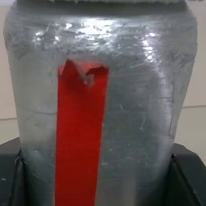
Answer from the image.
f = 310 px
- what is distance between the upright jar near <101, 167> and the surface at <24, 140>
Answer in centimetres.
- Best guess: 2.0 cm.
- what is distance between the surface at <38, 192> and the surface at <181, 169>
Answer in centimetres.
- Best guess: 3.5 cm.
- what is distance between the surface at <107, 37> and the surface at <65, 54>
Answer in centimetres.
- Best guess: 0.9 cm.
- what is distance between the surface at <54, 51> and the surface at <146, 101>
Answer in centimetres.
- Best guess: 2.1 cm.
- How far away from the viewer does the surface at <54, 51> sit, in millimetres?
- 61 mm, roughly.
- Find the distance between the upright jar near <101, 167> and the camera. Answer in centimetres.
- I'd estimate 6.5 cm.
